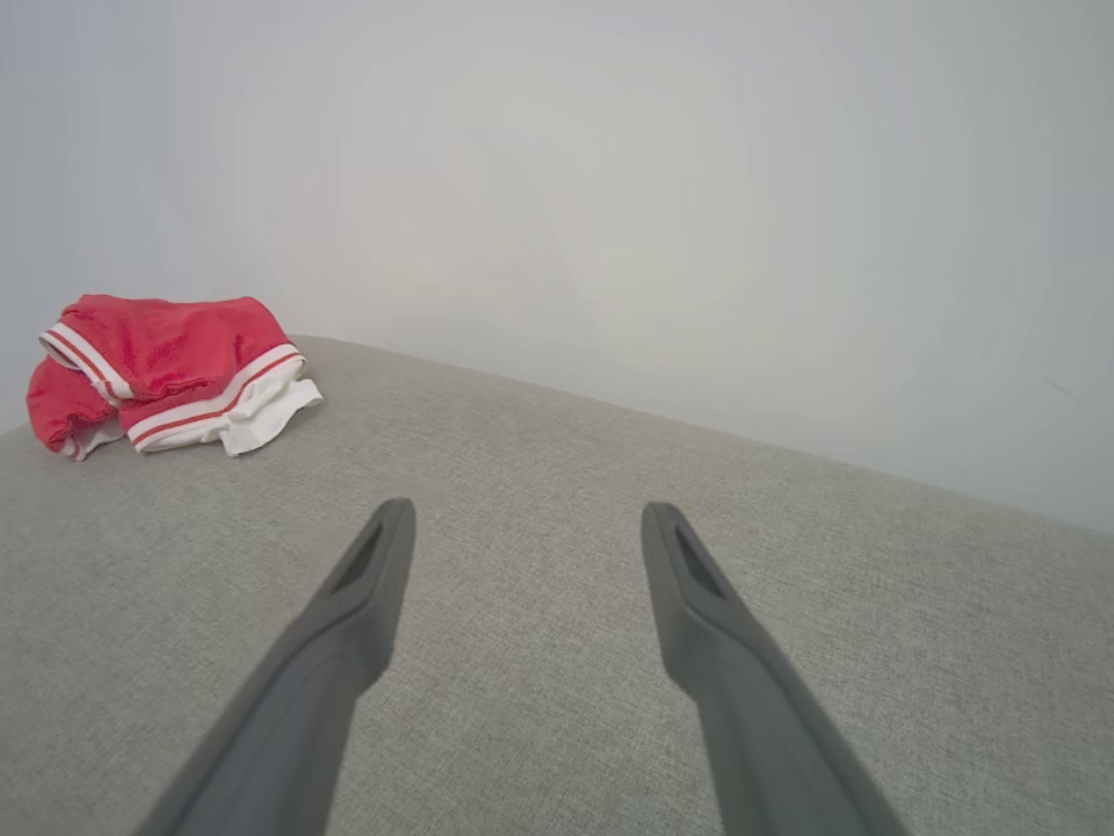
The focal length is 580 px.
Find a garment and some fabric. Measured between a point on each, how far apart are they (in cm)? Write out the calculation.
Garment: at (188, 367), depth ≈ 38.6 cm
Fabric: at (38, 607), depth ≈ 27.7 cm
Offset in the image plane ≈ 12.7 cm
Depth offset = 38.6 - 27.7 = 10.9 cm
Total distance = √(offset in the image plane² + depth offset²) = √(12.7² + 10.9²) = 16.7 cm
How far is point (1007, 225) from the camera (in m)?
0.378
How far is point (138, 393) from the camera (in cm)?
37.1
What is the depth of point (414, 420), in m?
0.404
